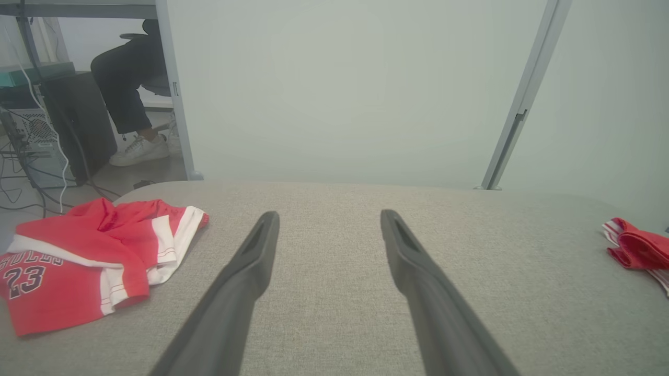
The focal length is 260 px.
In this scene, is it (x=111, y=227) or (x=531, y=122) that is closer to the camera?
(x=111, y=227)

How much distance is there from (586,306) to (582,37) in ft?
2.697

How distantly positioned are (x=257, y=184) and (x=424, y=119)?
1.802ft

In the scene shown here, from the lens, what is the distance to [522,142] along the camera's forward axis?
82.7 centimetres

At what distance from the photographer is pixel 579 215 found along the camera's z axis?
0.484 m

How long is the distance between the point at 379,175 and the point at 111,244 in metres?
0.716

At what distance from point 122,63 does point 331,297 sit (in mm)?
1521

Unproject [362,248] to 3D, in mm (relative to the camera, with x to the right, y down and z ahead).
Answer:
(36, 61, 333)

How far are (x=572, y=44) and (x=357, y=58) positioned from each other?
617 millimetres

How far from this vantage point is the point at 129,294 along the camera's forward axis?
23.0 centimetres

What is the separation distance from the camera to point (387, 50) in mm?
677

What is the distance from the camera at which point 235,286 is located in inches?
2.82

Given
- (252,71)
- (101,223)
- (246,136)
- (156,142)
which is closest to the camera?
(101,223)

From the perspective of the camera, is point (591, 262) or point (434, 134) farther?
point (434, 134)

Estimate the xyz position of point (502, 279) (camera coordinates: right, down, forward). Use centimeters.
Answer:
(20.2, 9.4, 30.5)

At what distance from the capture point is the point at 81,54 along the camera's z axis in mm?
2056

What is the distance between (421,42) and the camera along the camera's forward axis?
0.671 metres

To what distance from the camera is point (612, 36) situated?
2.225ft

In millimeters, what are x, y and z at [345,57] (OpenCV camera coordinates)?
(27, -385, 679)

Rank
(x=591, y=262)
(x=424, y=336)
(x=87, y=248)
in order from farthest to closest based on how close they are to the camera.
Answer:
1. (x=591, y=262)
2. (x=87, y=248)
3. (x=424, y=336)

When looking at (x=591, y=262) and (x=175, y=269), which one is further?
(x=591, y=262)

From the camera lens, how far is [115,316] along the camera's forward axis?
0.232 metres

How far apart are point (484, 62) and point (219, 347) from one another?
0.892m
